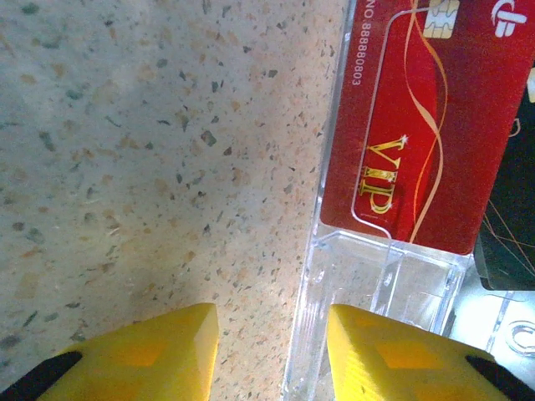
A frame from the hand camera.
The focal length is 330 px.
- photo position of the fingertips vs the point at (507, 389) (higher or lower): Higher
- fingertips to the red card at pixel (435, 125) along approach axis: 25 millimetres
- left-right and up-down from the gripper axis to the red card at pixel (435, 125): Right: 46 millimetres, then up: 50 millimetres
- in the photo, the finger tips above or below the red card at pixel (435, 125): Below
